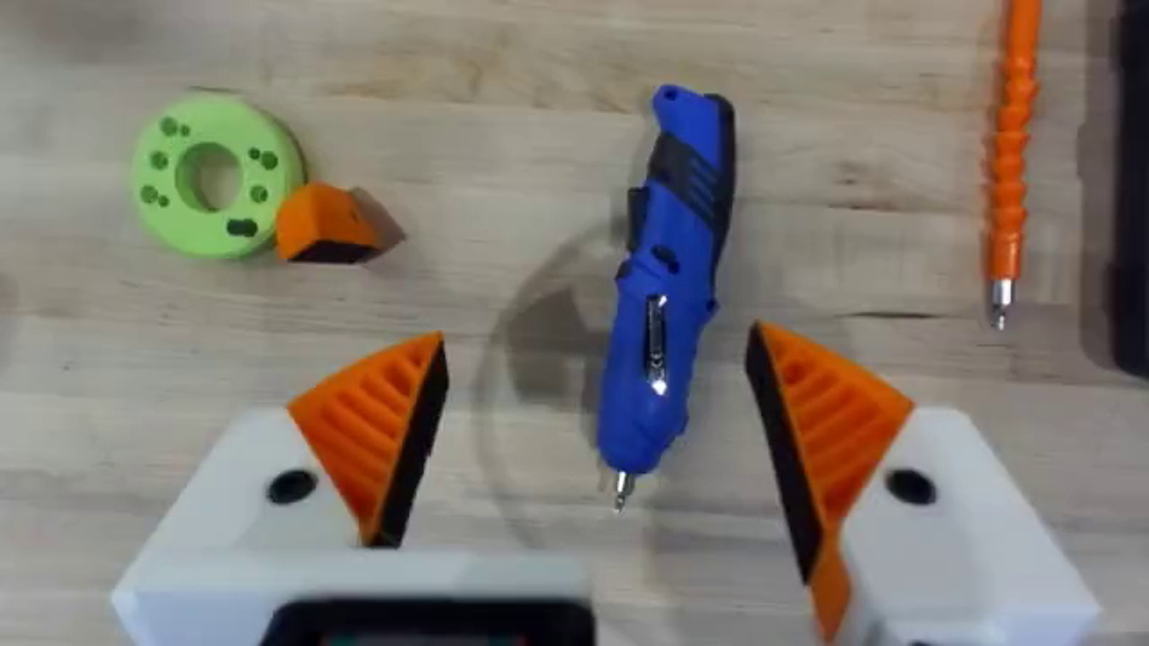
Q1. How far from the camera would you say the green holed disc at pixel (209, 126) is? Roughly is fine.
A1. 356 mm

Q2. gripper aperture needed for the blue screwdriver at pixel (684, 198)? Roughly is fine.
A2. 53 mm

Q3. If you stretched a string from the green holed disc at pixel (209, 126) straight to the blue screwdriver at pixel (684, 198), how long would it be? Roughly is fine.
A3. 259 mm

